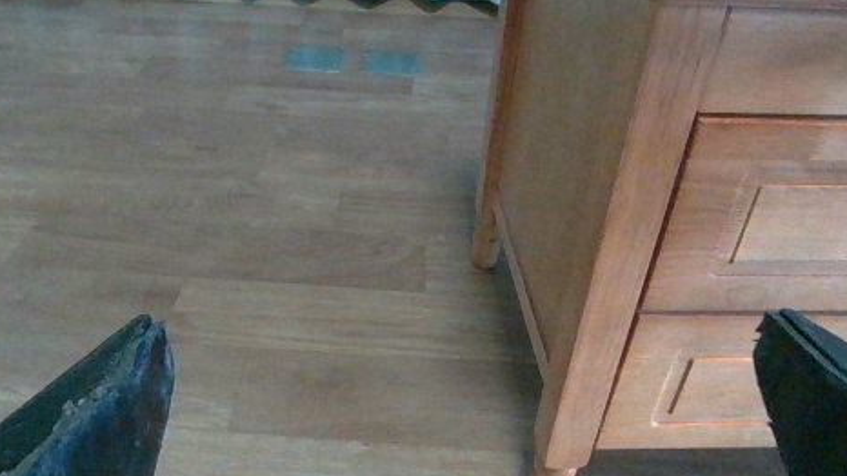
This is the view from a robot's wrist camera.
Need to know: does aligning with the drawer @ <773, 226> require a leftward move of the jaws?
Answer: no
After going 20 cm forward, am I still short of the drawer @ <773, 226>?
Answer: yes
